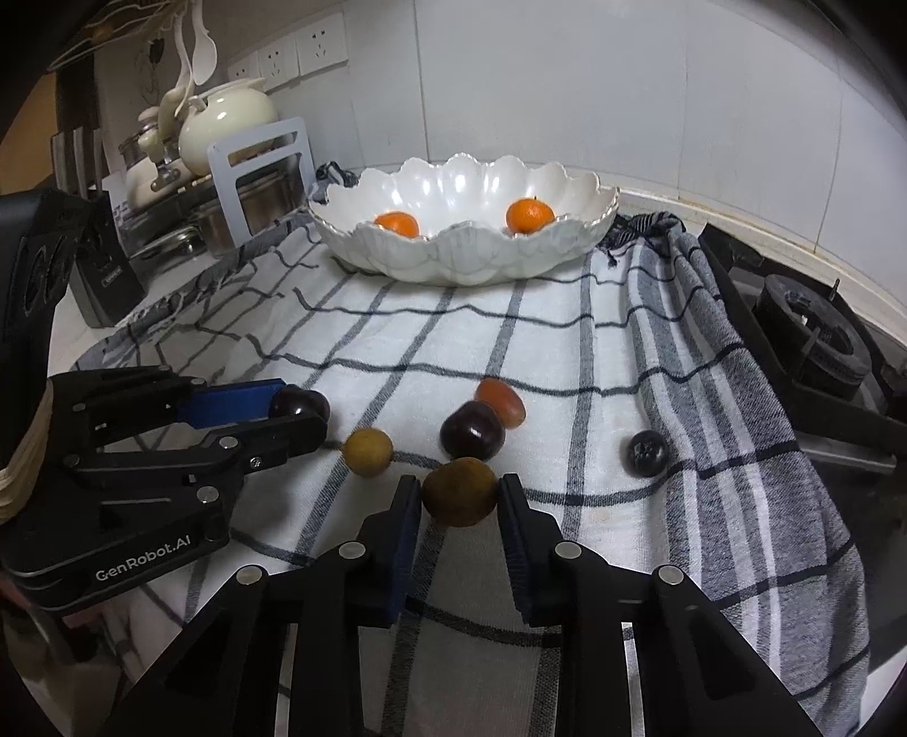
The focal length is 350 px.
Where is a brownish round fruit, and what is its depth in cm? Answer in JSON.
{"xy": [492, 392], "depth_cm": 17.5}
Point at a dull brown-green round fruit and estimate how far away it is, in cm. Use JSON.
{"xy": [461, 490], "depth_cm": 11.5}
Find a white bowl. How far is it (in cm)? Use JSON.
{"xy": [458, 200], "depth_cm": 38.1}
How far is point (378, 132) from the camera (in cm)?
39.6
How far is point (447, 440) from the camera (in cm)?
15.5
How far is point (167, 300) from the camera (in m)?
0.31
